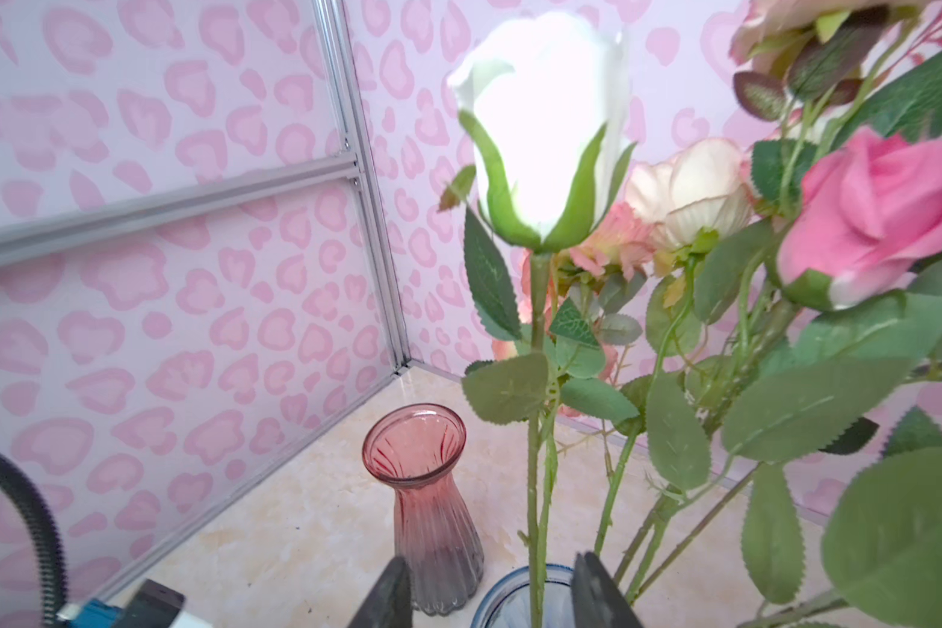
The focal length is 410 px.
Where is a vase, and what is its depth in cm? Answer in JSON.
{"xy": [415, 443], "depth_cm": 42.4}
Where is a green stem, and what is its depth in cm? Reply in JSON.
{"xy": [535, 611], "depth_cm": 26.1}
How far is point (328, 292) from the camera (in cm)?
76.5
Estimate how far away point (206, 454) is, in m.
0.653
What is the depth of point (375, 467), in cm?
36.3
